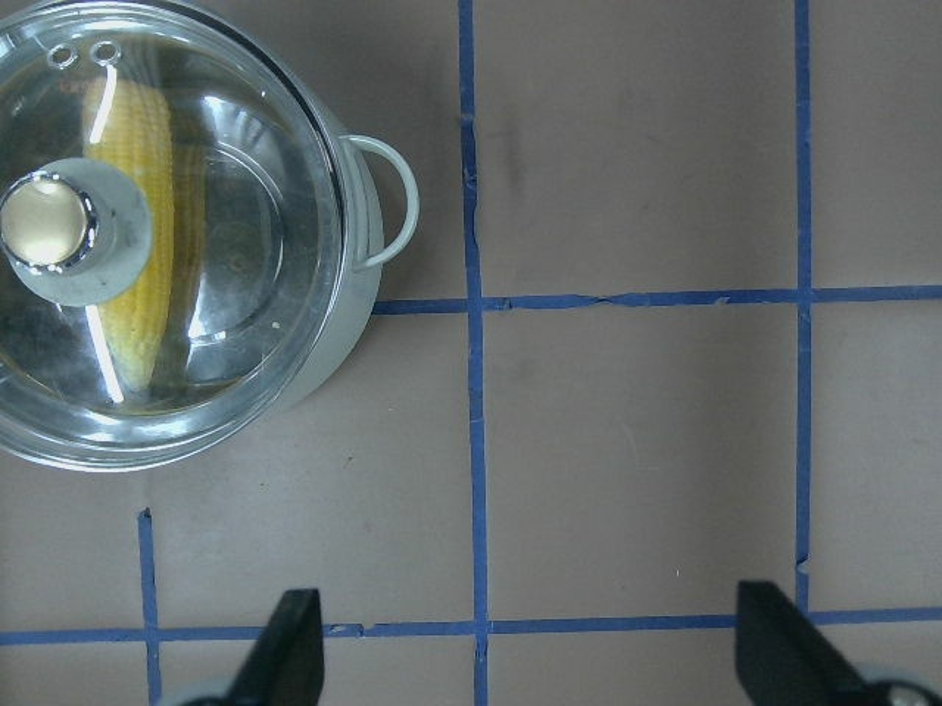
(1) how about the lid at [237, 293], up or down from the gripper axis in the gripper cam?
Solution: Up, in its own frame.
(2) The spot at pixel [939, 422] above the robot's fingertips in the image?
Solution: Yes.
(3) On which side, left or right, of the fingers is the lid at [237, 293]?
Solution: I'd say left.
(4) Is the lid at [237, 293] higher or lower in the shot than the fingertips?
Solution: In the shot, the lid at [237, 293] appears higher than the fingertips.
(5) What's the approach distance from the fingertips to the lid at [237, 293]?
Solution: Around 28.5 centimetres forward.
